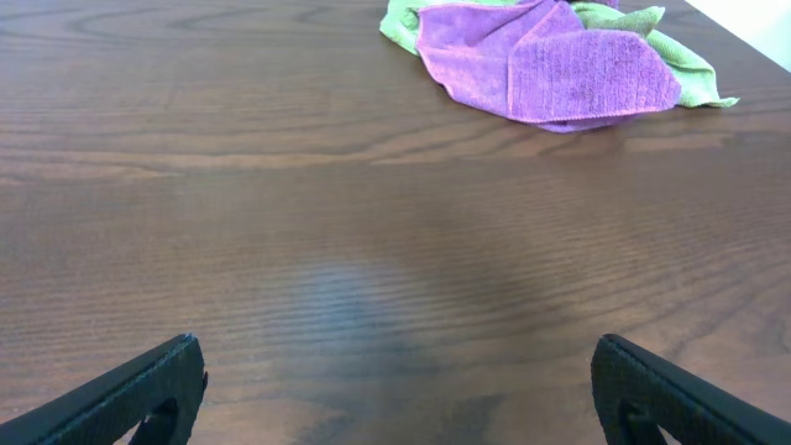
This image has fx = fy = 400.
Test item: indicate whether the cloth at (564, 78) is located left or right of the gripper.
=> right
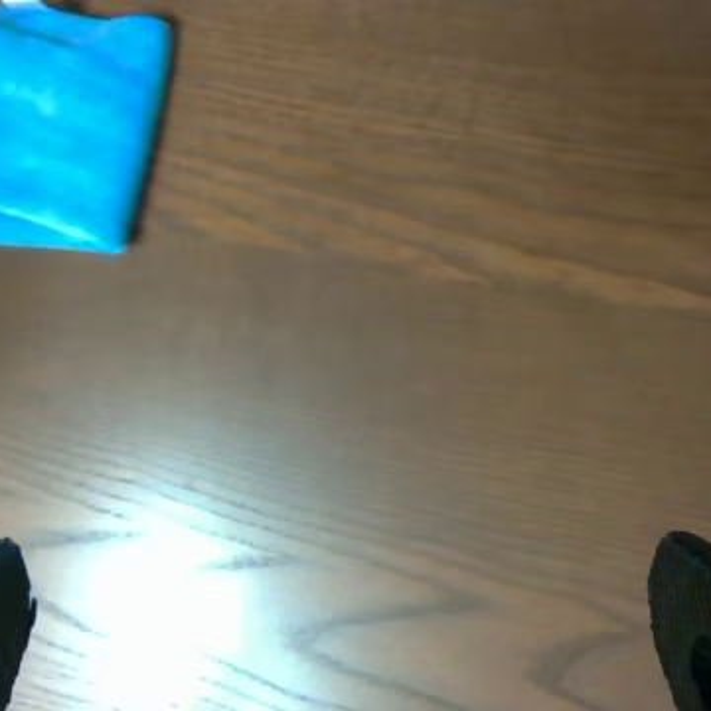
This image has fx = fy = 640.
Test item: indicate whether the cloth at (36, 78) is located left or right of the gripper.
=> left
